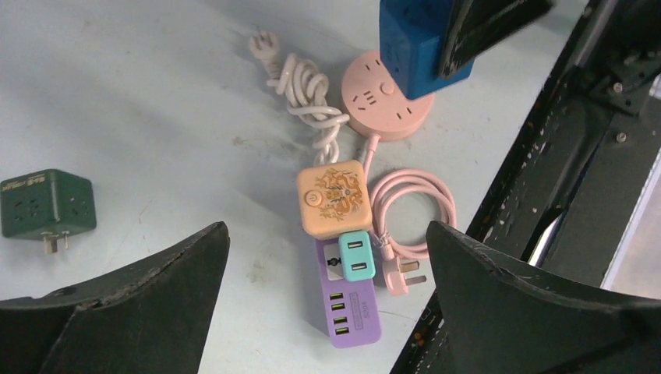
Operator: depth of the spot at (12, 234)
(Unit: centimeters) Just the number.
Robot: 30.9
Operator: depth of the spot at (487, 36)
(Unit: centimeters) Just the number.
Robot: 22.5
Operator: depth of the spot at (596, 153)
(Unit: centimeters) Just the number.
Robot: 36.4
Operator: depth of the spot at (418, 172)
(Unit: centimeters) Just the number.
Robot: 36.2
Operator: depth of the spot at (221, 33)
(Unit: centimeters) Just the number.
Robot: 41.5
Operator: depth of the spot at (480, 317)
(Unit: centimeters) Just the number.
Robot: 9.4
